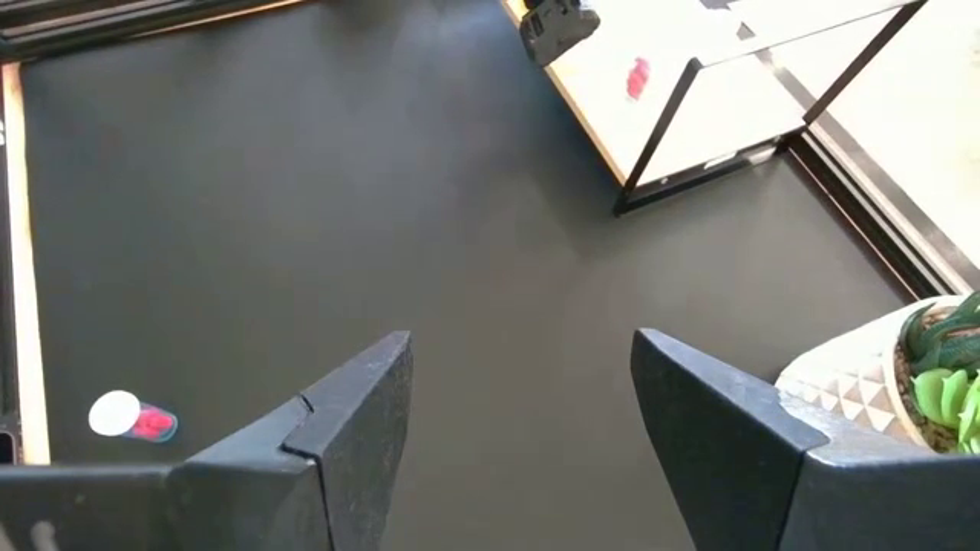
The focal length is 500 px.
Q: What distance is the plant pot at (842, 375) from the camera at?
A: About 318 mm.
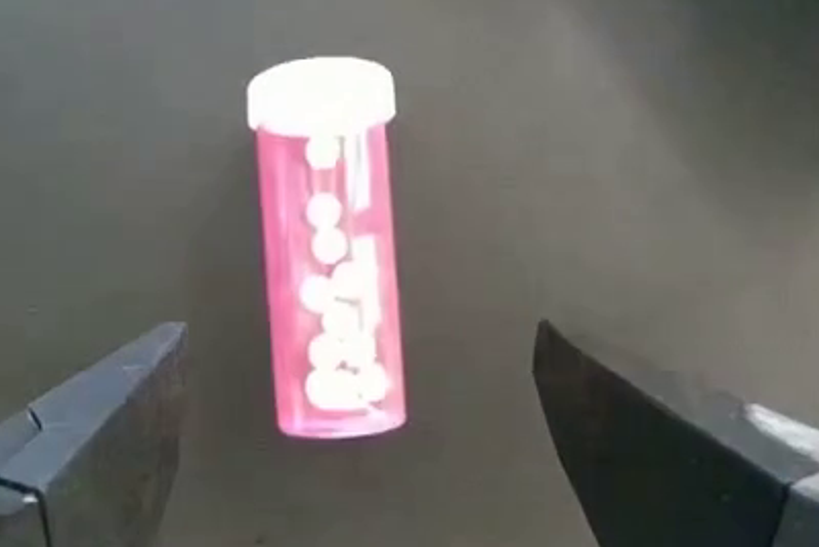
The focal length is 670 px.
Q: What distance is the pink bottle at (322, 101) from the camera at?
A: About 120 mm.
